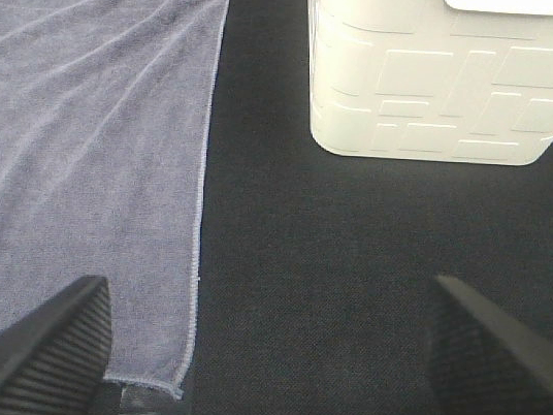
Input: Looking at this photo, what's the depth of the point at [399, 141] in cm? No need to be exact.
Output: 44cm
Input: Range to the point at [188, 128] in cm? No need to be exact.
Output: 47cm
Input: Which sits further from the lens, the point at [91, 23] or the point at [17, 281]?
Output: the point at [91, 23]
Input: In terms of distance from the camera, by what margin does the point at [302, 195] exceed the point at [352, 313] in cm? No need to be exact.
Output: 6cm
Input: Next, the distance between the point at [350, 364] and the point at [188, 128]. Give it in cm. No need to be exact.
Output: 25cm
